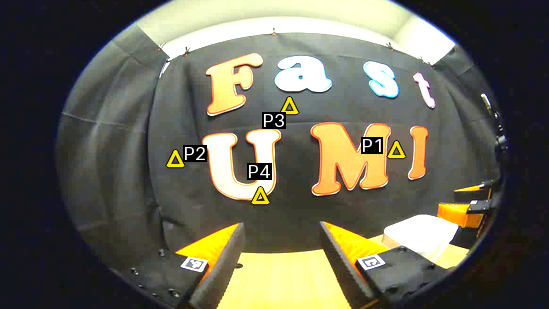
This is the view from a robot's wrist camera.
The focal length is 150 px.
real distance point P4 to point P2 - 0.379 m
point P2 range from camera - 0.514 m
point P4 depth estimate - 0.518 m
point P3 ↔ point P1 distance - 0.464 m
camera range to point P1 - 0.456 m
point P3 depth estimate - 0.507 m
